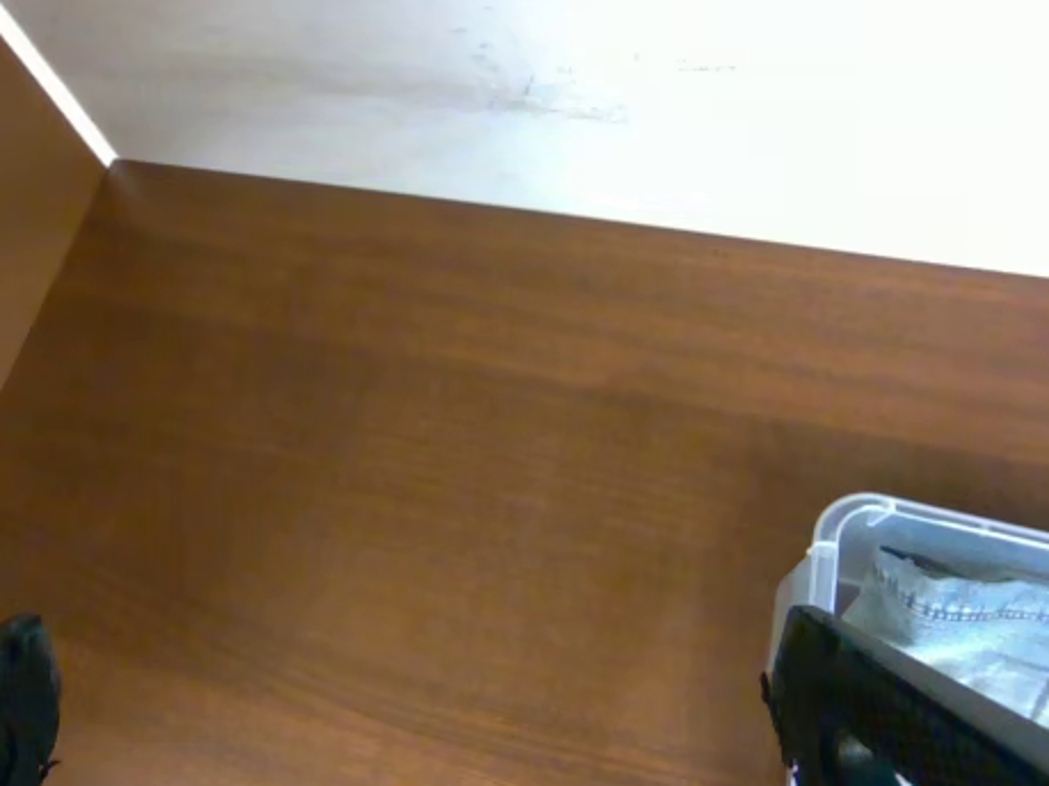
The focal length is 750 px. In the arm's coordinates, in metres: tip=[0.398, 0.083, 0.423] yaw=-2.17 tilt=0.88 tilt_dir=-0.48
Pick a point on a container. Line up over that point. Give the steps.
Container: at (981, 547)
Spot straight below the gripper: (512, 701)
Gap right in the picture ~ 0.243 m
Gap up in the picture ~ 0.073 m
Picture right, in the arm's axes = (cos(yaw), sin(yaw)) = (cos(-2.17), sin(-2.17)) = (-0.564, -0.826)
Picture up, in the arm's axes = (-sin(yaw), cos(yaw)) = (0.826, -0.564)
Move = gap right * picture right + gap up * picture up = 0.243 * (-0.564, -0.826) + 0.073 * (0.826, -0.564) = (-0.077, -0.242) m
New position = tip + move = (0.398, 0.083) + (-0.077, -0.242) = (0.321, -0.159) m
Distance to move = sqrt((-0.077)**2 + (-0.242)**2) = 0.254 m
Lined up before moving (within 0.02 m)? 0.254 >= 0.02, so no
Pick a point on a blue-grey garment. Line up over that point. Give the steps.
Blue-grey garment: at (1043, 645)
Spot straight below the gripper: (512, 701)
Gap right in the picture ~ 0.273 m
Gap up in the picture ~ 0.027 m
Picture right, in the arm's axes = (cos(yaw), sin(yaw)) = (cos(-2.17), sin(-2.17)) = (-0.564, -0.826)
Picture up, in the arm's axes = (-sin(yaw), cos(yaw)) = (0.826, -0.564)
Move = gap right * picture right + gap up * picture up = 0.273 * (-0.564, -0.826) + 0.027 * (0.826, -0.564) = (-0.132, -0.241) m
New position = tip + move = (0.398, 0.083) + (-0.132, -0.241) = (0.266, -0.158) m
Distance to move = sqrt((-0.132)**2 + (-0.241)**2) = 0.275 m
Lined up before moving (within 0.02 m)? 0.275 >= 0.02, so no
